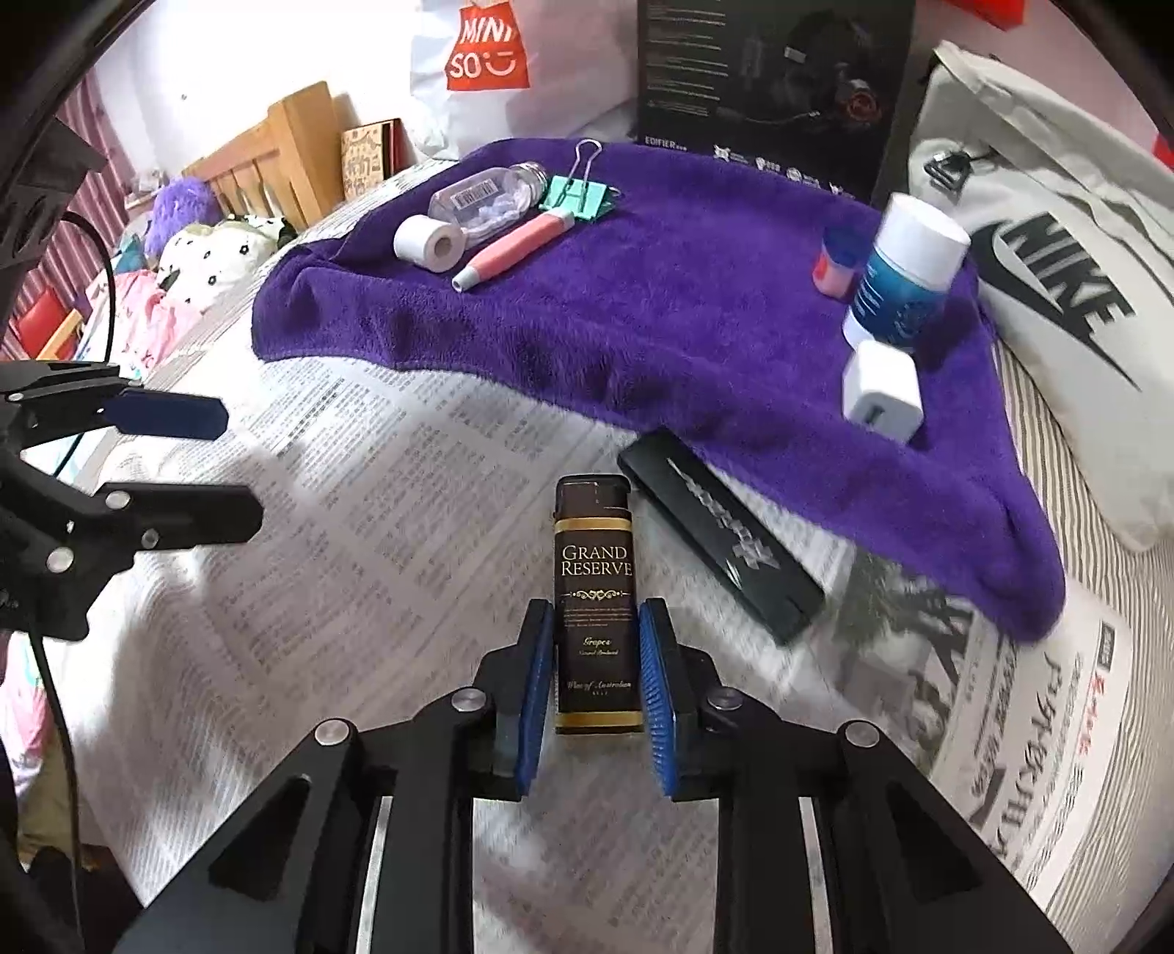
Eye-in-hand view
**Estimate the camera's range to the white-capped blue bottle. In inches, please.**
4.6

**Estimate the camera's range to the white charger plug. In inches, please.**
5.1

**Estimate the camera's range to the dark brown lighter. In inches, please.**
4.4

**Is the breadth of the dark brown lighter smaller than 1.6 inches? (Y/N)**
Y

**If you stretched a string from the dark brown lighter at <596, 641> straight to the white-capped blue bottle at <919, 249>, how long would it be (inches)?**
6.9

